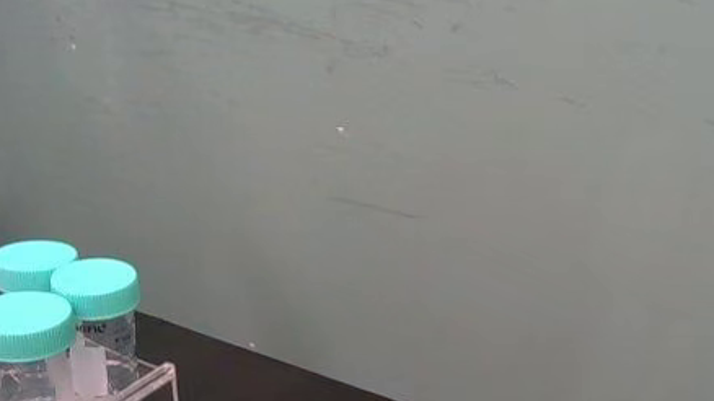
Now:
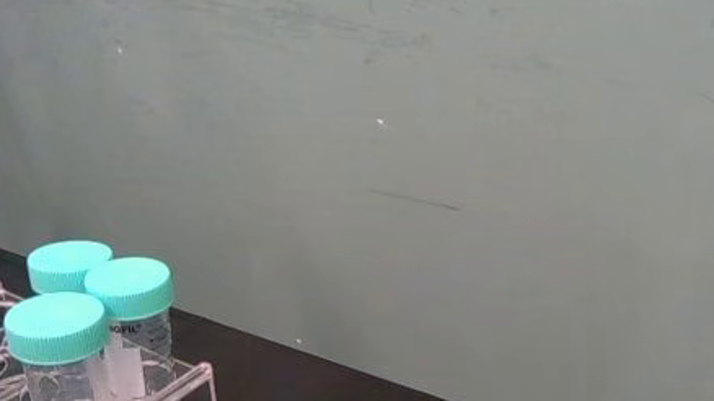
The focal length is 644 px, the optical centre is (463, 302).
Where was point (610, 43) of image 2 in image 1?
[565, 63]
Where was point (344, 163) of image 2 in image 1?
[303, 169]
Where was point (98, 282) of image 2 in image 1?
[65, 282]
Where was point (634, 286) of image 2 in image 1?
[585, 296]
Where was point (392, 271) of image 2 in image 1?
[348, 277]
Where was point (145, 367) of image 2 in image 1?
[109, 367]
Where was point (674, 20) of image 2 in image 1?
[625, 44]
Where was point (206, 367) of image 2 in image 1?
[169, 367]
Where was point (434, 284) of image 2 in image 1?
[390, 290]
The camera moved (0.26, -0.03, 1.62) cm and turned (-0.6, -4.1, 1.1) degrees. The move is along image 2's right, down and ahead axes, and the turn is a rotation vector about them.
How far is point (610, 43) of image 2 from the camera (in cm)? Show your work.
In image 1: (565, 63)
Lens distortion: small
Corrected for the turn = (565, 63) rotated by (0.6, 4.1, -1.1) degrees = (609, 50)
Shift in y = 50 - 43 = 7 px, too small to triangulate
Depth by eye ≈ 61.8 cm
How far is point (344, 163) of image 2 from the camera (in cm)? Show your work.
In image 1: (303, 169)
Lens distortion: small
Corrected for the turn = (303, 169) rotated by (0.6, 4.1, -1.1) degrees = (348, 167)
Shift in x = 348 - 344 = 4 px, too small to triangulate
Depth by eye ≈ 80.4 cm
